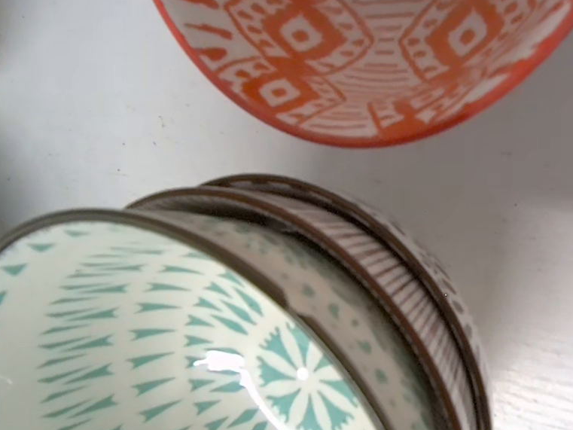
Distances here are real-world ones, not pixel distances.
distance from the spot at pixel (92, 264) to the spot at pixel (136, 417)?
0.05m
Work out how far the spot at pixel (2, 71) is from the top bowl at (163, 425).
0.17m
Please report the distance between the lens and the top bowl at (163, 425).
0.15m
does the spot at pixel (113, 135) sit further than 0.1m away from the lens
Yes
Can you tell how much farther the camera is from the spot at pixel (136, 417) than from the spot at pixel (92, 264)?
0.02m
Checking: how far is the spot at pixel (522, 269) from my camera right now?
0.15m
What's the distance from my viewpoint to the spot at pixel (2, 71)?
0.26m
